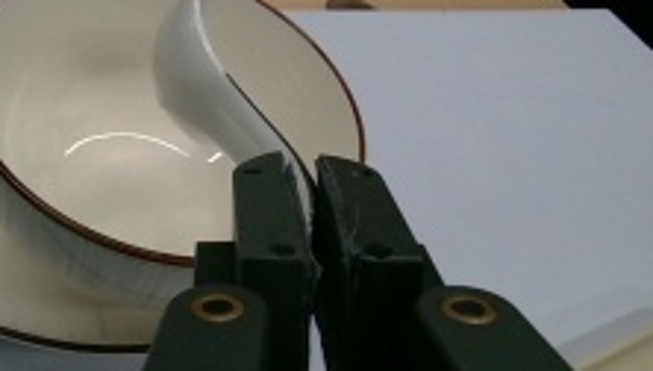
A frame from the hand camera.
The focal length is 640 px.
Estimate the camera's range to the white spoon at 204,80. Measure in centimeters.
About 16.3 centimeters
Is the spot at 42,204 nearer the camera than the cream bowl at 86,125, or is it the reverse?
The spot at 42,204
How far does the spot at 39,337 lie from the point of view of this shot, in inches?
About 6.1 inches
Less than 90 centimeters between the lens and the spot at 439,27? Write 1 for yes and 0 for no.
1
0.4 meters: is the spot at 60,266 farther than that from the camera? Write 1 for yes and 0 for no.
0
